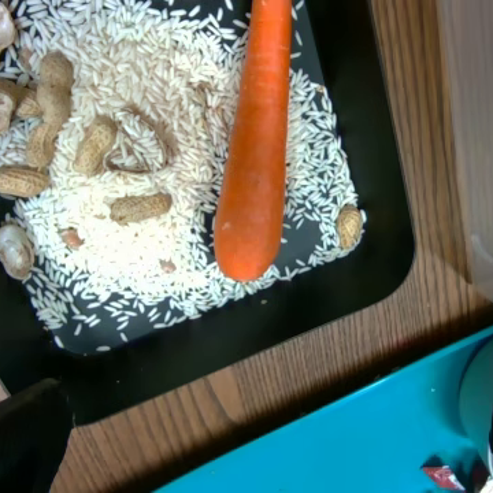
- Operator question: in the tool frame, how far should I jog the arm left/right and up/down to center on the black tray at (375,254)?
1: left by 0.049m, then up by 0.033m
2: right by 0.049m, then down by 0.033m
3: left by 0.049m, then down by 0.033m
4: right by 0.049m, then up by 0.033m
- 2
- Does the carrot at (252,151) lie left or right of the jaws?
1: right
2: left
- 2
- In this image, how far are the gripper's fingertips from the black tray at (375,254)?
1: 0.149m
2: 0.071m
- 1
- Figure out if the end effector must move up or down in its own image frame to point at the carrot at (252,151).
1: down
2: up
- 2
